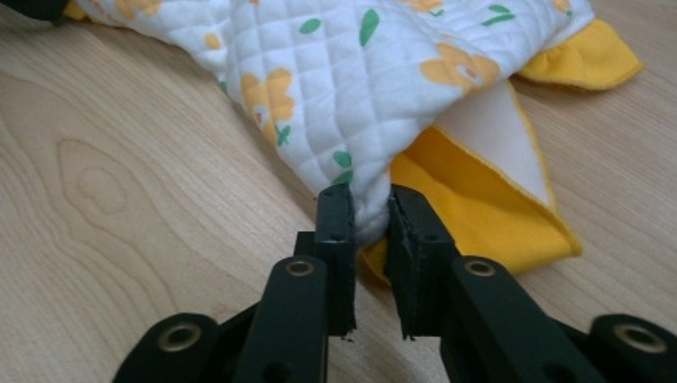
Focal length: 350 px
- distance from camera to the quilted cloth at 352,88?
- It's about 3.7 inches away.
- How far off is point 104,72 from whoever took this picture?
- 6.2 inches.
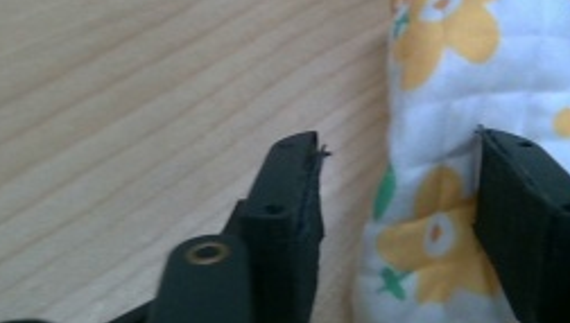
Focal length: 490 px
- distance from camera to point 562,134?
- It's about 3.4 inches away.
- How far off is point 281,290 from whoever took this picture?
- 3.0 inches.
